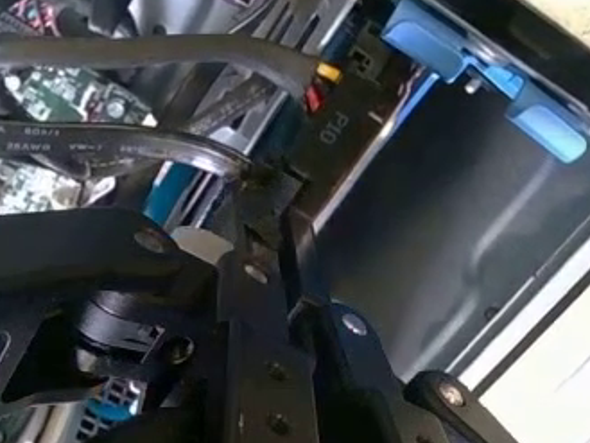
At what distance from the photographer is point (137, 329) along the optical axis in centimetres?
10.5

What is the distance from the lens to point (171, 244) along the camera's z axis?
0.11m

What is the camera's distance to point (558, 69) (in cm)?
14.8

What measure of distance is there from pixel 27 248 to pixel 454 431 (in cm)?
6.8

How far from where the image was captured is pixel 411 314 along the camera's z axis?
206 millimetres

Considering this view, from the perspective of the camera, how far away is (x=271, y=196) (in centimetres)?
15.1

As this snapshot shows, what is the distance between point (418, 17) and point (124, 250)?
78 mm

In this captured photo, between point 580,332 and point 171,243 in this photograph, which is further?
point 580,332

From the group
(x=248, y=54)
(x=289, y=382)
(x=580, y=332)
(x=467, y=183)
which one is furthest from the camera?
(x=580, y=332)

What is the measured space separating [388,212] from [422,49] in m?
0.12

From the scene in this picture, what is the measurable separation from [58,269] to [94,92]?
20.6 centimetres

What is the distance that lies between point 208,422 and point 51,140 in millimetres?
83

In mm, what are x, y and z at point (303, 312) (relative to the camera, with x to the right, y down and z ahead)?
(1, 17, 128)

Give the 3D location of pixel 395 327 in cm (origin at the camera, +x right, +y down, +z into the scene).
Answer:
(2.9, 3.1, 20.9)

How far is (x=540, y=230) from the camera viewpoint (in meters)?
0.18

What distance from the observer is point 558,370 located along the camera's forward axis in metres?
0.37

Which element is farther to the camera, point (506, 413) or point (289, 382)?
point (506, 413)

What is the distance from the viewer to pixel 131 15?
0.896ft

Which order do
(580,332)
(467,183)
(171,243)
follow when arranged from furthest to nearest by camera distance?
(580,332)
(467,183)
(171,243)

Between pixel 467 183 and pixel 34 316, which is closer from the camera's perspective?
pixel 34 316

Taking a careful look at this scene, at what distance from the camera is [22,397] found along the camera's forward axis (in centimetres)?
9.3

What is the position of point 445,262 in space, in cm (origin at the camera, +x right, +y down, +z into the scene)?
(4.3, 1.2, 20.6)

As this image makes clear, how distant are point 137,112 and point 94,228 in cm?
19.2
